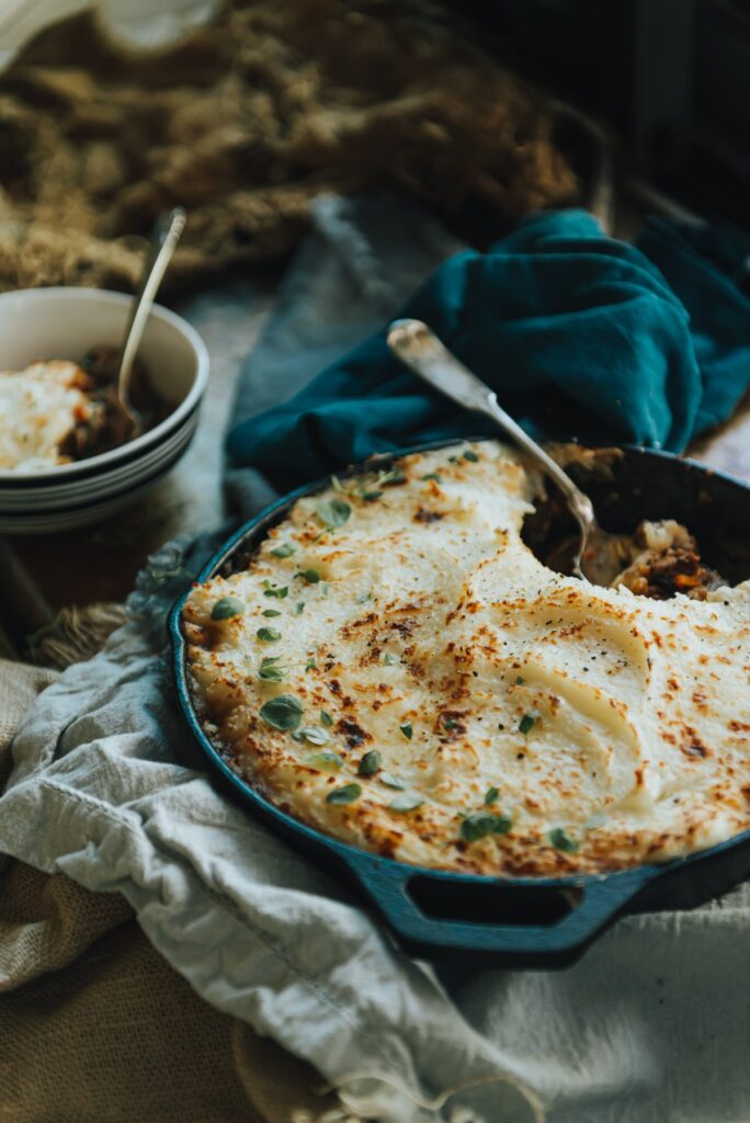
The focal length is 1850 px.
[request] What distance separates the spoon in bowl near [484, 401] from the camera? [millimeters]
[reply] 871 mm
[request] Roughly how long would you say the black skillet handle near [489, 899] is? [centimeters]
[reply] 9.0 cm
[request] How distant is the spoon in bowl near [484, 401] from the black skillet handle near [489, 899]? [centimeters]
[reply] 28.5 cm
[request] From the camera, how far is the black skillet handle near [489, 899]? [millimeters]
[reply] 666 mm
